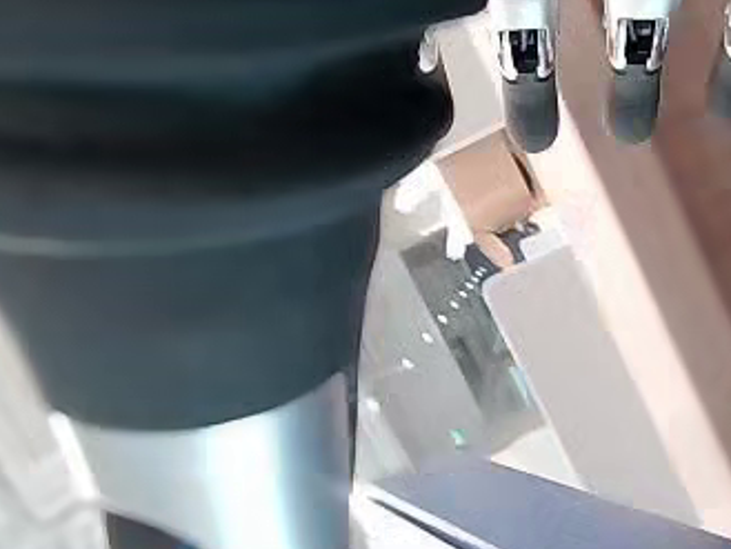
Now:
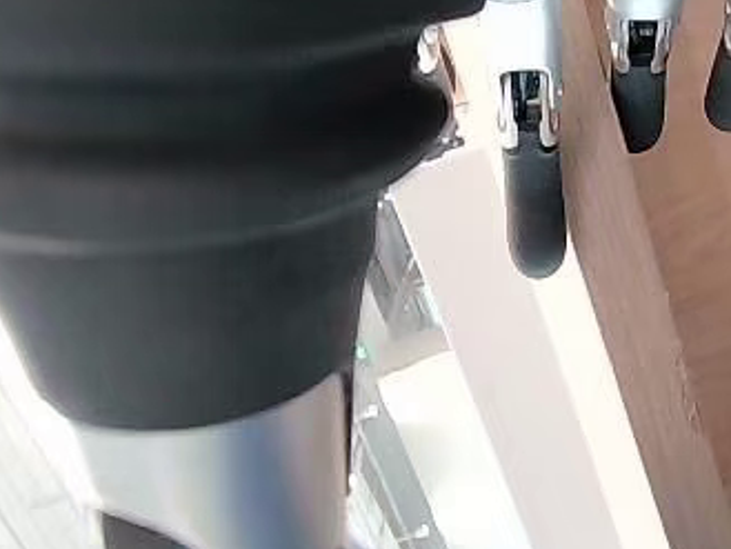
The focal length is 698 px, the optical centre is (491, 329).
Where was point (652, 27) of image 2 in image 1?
on the gripper
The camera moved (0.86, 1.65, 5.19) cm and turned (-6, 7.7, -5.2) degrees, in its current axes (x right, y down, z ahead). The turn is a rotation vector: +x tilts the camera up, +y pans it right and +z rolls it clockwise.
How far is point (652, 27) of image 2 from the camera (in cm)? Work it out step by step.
Same point in image 1: it moves with the camera, so can't triangulate
Estimated depth: about 15.0 cm
